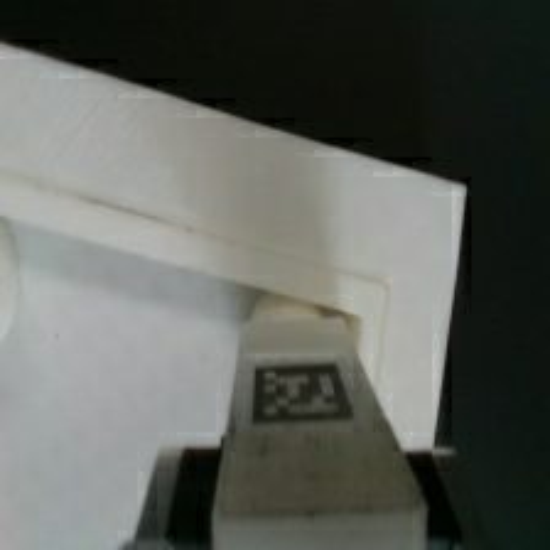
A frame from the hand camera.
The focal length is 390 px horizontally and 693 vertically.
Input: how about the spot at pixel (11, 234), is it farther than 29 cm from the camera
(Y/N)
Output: N
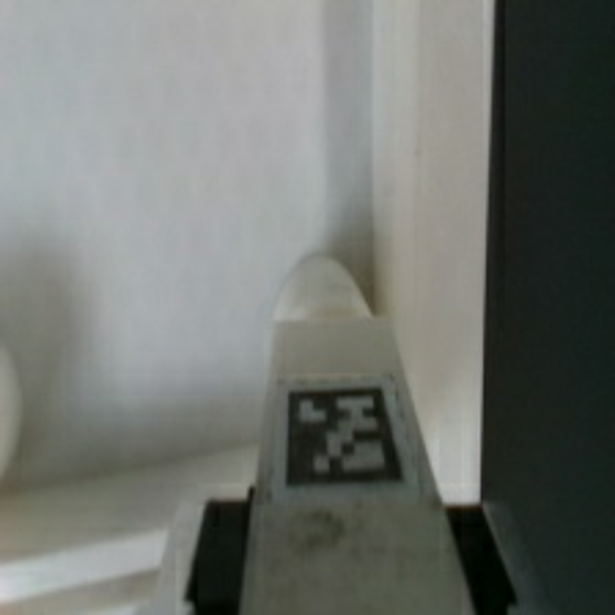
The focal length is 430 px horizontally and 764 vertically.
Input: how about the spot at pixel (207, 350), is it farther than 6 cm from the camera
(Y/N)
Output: Y
